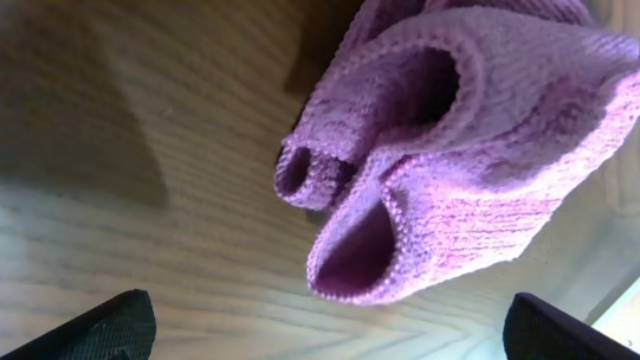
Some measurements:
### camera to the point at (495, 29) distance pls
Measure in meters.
It's about 0.08 meters away.

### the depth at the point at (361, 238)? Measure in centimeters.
About 13 centimeters from the camera.

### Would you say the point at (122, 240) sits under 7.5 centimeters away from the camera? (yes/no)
no

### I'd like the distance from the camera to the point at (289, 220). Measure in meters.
It's 0.15 meters away.

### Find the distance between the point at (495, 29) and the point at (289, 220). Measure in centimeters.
That's roughly 9 centimeters.

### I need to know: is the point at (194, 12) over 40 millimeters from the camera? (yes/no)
yes

